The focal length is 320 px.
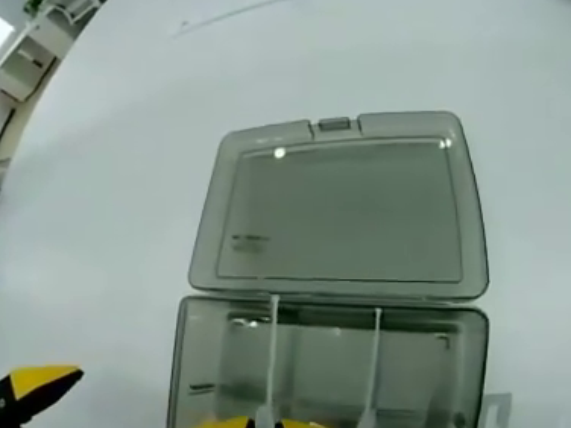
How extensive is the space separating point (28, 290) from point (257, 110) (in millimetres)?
370

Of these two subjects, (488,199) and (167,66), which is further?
(167,66)

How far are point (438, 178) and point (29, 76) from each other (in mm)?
5074

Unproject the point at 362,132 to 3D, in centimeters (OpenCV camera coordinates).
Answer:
(4.9, -5.4, 20.0)

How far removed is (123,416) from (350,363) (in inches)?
7.70

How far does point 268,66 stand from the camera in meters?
0.30

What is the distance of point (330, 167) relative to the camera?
0.655ft

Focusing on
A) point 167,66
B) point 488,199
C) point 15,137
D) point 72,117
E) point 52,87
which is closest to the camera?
point 488,199

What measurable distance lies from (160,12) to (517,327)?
2.208 ft

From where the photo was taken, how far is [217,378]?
0.624 feet

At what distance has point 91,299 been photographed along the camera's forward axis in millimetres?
264

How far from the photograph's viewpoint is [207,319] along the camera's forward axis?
7.32 inches

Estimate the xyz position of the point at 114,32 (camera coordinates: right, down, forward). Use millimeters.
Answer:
(-354, -420, 552)

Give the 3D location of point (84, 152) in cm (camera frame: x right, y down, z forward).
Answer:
(-26.9, -9.7, 37.4)

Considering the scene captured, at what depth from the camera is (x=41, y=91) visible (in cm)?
306.8

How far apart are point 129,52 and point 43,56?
469.4cm

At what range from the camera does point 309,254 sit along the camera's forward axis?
0.18 meters

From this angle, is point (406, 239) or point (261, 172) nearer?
point (406, 239)

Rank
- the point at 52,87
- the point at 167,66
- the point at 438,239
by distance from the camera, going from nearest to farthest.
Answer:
the point at 438,239, the point at 167,66, the point at 52,87

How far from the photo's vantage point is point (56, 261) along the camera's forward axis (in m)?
0.31

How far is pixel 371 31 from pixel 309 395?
1.049 ft

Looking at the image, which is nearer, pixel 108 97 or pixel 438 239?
pixel 438 239

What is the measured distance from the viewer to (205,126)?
0.960 ft
